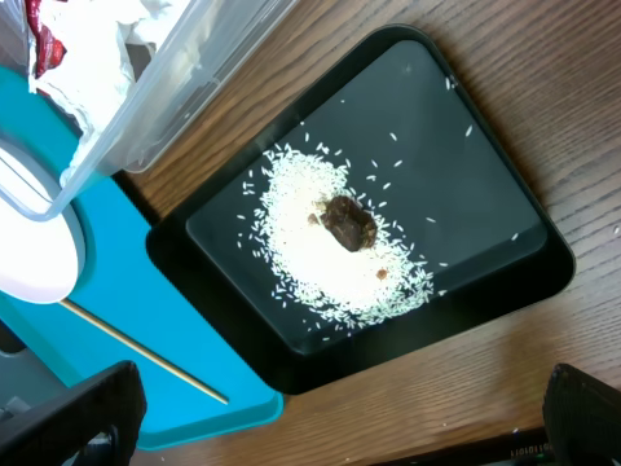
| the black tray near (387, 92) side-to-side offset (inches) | 1 right |
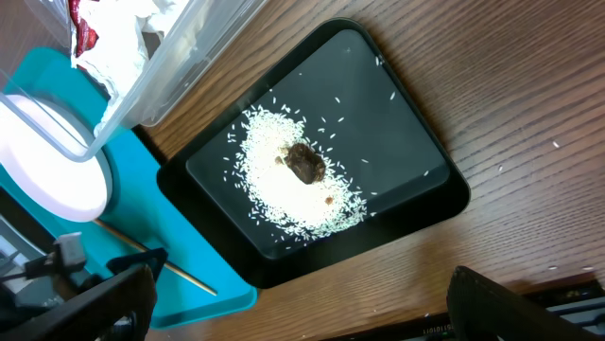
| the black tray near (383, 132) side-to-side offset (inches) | 3 right |
